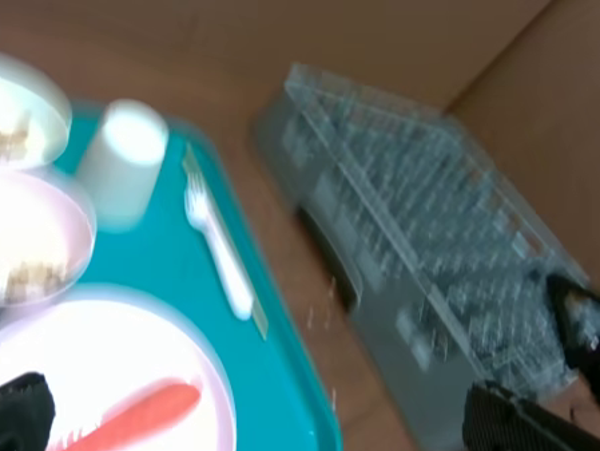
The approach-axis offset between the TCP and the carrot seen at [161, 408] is 14.5 cm.
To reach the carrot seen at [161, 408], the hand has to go left.
